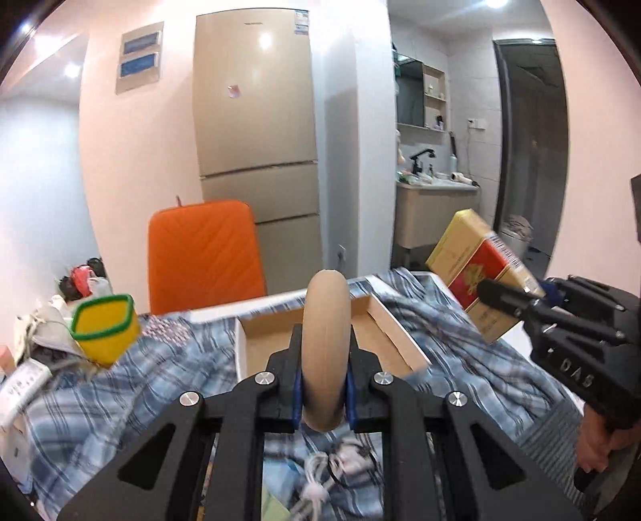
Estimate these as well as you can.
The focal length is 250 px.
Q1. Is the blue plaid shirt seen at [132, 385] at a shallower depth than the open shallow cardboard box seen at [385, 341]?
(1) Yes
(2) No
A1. (1)

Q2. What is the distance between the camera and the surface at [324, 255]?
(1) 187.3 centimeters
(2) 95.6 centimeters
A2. (1)

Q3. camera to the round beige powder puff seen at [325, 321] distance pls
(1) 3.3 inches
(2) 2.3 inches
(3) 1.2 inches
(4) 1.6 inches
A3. (1)

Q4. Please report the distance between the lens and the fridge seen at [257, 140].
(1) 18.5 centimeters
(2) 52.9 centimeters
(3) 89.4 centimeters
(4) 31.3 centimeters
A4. (3)

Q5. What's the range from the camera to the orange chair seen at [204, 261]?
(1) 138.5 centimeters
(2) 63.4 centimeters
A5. (2)

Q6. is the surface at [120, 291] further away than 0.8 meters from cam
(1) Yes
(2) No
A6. (1)

